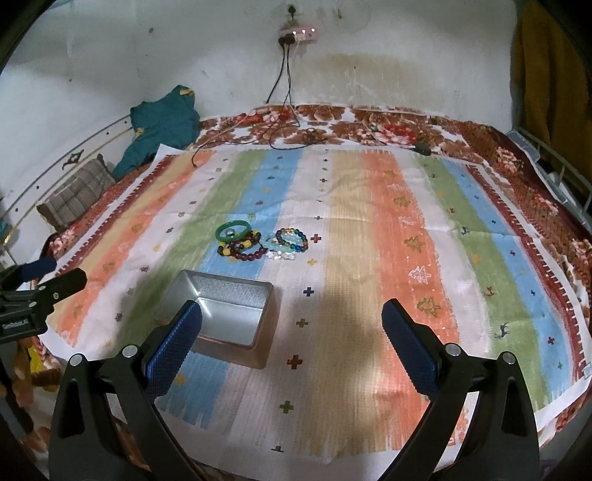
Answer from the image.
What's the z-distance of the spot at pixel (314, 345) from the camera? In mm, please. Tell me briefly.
It's roughly 272mm from the lens.
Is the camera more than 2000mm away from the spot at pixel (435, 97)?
Nope
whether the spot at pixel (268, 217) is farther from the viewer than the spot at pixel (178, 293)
Yep
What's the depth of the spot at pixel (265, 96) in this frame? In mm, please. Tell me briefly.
Estimated at 959mm.
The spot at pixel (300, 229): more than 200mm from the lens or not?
Yep
